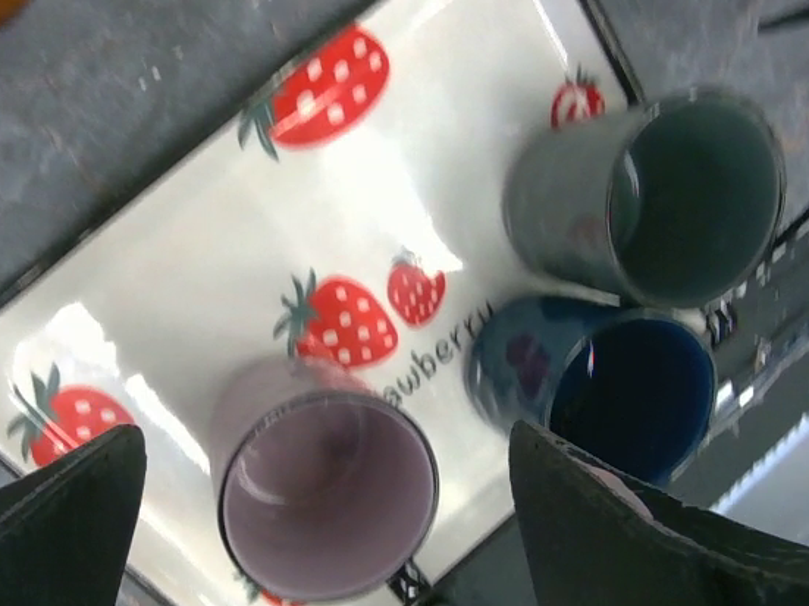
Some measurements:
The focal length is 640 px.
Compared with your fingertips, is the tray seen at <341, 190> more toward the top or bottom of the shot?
Top
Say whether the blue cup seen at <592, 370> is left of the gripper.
No
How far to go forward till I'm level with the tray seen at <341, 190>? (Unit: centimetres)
17.6 cm
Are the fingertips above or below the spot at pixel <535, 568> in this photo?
Above
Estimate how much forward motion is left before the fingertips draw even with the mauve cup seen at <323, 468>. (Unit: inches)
3.3 in
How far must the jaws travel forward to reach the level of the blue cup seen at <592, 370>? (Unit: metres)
0.136 m
